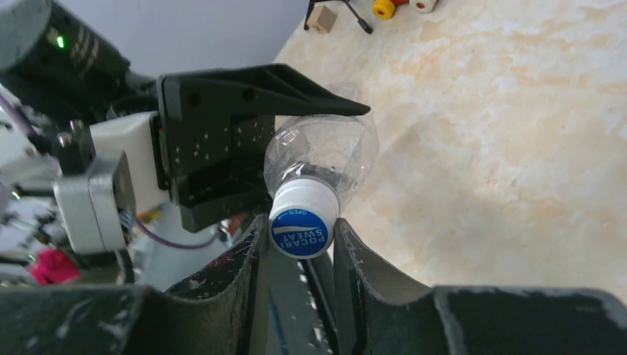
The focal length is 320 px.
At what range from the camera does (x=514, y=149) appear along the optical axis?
0.24 meters

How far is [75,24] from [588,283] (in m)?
0.34

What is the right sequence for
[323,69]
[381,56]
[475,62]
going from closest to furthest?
[475,62]
[381,56]
[323,69]

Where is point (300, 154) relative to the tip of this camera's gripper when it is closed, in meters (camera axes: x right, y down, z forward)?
(-0.003, -0.034, 0.026)

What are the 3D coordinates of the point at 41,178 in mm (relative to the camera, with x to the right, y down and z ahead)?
(-118, 0, 137)

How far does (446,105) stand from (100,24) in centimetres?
60.2

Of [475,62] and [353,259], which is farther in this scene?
[475,62]

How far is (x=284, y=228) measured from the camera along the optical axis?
0.438 ft

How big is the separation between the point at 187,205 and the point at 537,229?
23.3 cm

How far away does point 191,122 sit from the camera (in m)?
0.19

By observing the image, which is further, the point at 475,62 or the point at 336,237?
the point at 475,62

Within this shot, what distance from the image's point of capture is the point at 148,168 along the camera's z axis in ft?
0.62

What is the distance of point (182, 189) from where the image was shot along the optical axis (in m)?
0.20

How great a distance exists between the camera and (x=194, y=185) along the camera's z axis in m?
0.21

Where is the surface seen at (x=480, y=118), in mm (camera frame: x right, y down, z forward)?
(144, -52, 273)

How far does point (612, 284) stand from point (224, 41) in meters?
0.67

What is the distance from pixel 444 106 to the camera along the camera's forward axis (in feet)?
1.00

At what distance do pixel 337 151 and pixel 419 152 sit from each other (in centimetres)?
15.7

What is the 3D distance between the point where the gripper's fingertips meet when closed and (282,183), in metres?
0.03

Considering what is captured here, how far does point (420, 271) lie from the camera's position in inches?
10.45

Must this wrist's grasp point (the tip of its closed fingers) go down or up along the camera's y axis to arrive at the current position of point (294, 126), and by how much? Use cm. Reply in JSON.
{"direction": "up", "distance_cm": 5.2}

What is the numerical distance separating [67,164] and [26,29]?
100 millimetres

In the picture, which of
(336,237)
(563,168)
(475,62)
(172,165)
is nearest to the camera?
(336,237)

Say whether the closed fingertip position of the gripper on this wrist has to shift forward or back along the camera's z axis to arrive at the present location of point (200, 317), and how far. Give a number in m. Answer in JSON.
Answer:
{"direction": "back", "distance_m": 0.105}

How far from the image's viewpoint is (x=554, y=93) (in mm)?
236

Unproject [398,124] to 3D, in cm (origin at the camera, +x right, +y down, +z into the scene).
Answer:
(9.0, -5.8, 33.9)

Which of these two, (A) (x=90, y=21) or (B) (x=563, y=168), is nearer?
(B) (x=563, y=168)
